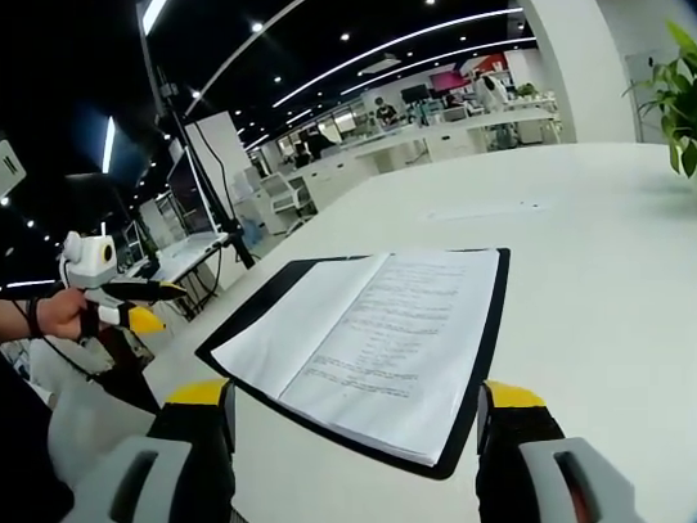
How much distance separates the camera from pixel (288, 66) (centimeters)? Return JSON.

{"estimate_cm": 390.4}

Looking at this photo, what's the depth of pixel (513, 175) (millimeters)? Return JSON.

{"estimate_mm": 598}

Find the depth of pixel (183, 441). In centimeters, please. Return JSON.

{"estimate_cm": 7.7}

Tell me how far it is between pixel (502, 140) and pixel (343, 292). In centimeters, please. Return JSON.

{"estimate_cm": 468.0}

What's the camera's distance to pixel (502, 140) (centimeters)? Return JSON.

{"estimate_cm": 371.1}

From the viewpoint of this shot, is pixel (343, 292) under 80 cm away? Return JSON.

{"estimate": true}

